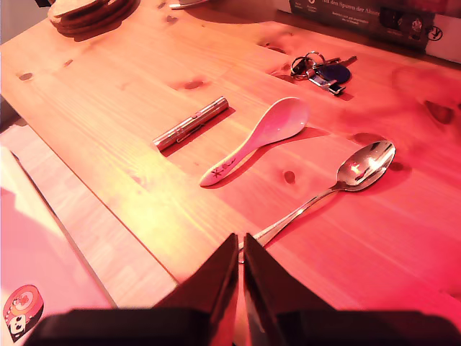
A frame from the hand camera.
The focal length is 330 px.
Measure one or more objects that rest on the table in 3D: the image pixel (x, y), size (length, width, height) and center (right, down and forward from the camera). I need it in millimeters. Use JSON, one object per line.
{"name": "white ceramic spoon", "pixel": [287, 117], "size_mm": [146, 28, 41], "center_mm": [24, -36, 371]}

